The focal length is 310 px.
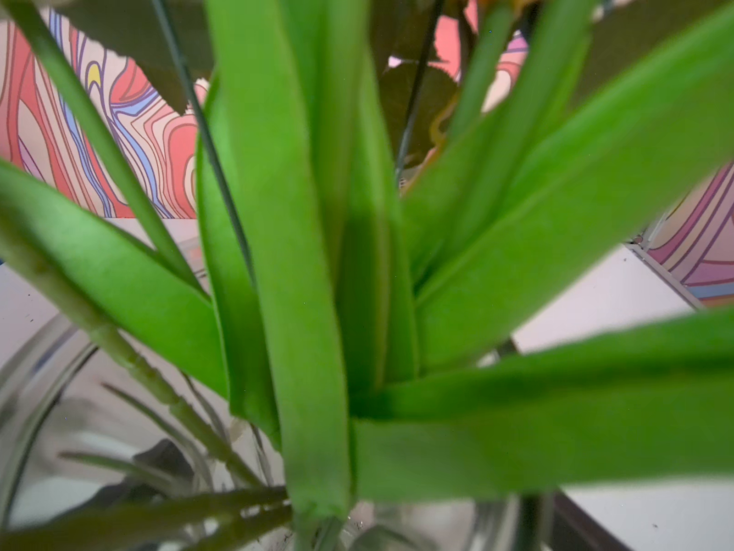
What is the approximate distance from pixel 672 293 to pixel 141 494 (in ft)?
1.776

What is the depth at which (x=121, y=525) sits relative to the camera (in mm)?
63

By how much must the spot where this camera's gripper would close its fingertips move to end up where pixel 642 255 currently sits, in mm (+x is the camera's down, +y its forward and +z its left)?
(-78, 401, -403)

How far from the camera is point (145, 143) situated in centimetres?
53.2

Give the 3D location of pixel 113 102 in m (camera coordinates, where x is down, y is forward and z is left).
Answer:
(-0.287, 0.496, 0.450)

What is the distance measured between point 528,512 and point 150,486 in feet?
0.308

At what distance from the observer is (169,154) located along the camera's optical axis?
0.542 m

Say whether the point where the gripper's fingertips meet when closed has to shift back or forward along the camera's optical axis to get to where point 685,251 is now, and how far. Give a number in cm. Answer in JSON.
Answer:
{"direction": "forward", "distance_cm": 40.4}

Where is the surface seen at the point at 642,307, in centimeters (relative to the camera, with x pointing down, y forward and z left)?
(3.4, 39.1, -31.0)

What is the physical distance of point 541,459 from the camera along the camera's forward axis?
6.5 cm

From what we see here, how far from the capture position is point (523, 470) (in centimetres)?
6.7

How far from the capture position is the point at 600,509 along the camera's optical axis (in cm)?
23.4

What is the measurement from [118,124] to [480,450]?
28.25 inches

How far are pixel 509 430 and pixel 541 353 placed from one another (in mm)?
16

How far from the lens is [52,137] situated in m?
0.528

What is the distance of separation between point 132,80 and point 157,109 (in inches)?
2.05

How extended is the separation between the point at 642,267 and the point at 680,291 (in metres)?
0.047

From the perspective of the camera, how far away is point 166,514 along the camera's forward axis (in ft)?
0.272

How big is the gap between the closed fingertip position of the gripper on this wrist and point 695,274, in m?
0.602

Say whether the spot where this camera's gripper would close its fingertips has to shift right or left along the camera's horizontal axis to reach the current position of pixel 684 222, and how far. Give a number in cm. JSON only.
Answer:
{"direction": "right", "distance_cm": 46.3}

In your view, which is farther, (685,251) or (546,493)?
(685,251)

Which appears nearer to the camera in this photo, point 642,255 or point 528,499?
point 528,499

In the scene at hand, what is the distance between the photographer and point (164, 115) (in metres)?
0.508

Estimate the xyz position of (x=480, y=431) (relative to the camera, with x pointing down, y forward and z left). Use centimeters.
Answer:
(2.9, 6.6, -2.3)
